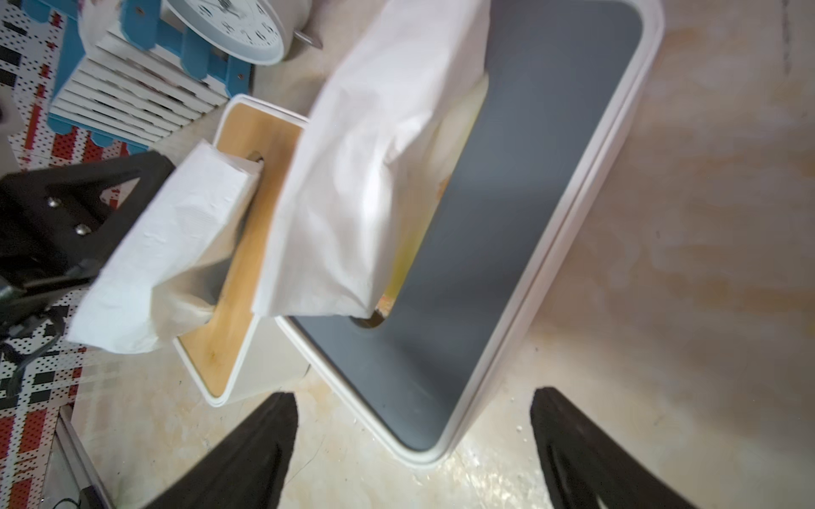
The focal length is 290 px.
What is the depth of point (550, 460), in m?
0.086
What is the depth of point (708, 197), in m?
0.119
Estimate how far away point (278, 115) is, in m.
0.181
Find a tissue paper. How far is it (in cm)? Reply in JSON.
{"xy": [151, 297], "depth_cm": 15.0}
